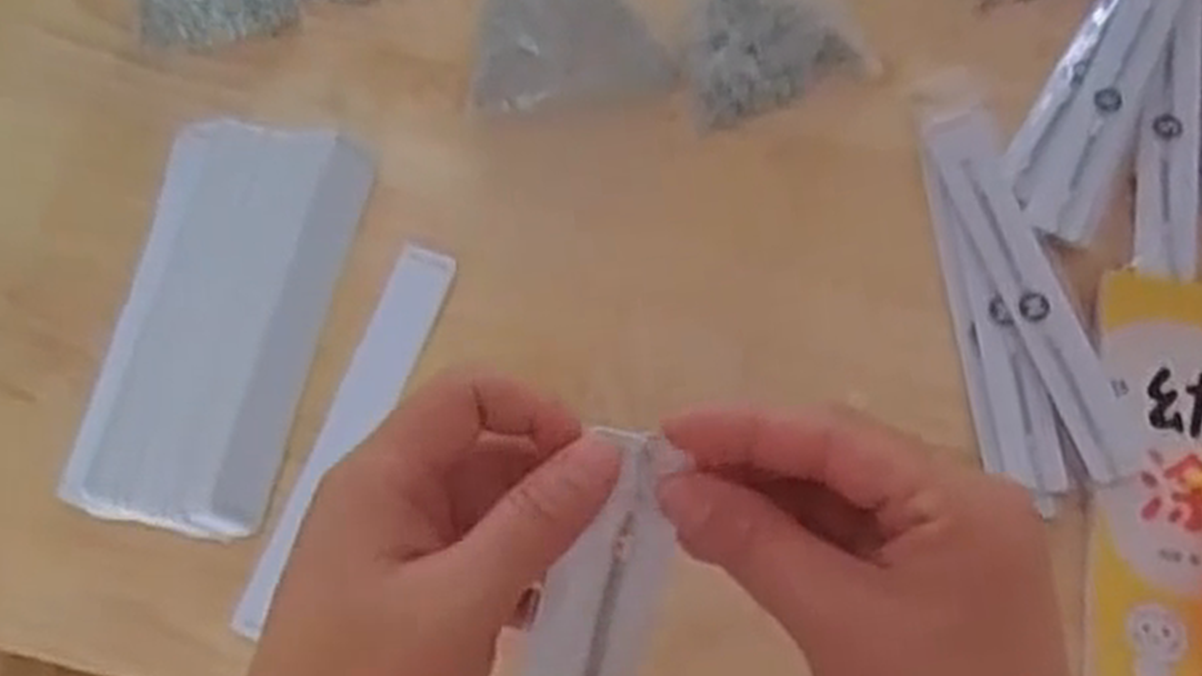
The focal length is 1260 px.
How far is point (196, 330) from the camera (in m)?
0.59
